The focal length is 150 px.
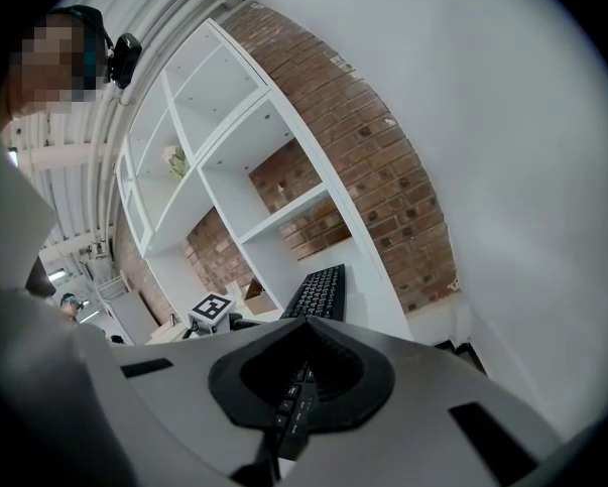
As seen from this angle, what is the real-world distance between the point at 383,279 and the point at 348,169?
1.416 ft

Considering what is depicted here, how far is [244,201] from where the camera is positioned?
476 mm

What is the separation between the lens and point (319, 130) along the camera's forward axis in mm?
519

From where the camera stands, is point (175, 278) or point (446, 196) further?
point (175, 278)

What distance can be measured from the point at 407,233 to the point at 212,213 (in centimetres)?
98.3

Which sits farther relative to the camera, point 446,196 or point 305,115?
point 305,115

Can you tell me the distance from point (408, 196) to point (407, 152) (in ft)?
0.548

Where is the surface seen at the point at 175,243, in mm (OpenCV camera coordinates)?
(-804, 1, 798)

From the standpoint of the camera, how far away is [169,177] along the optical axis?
2.168 ft

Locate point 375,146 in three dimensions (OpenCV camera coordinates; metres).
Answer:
(0.268, -0.364, 0.484)

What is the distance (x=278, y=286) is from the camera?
439mm

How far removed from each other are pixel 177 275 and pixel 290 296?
2.638 feet

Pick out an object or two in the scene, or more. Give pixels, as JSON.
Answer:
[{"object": "keyboard", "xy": [320, 290]}]

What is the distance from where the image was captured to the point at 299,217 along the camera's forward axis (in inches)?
25.61

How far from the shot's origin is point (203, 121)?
436 millimetres

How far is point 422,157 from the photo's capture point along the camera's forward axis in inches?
16.25

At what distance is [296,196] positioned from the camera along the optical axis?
0.628 metres

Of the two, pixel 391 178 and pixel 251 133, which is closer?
pixel 251 133
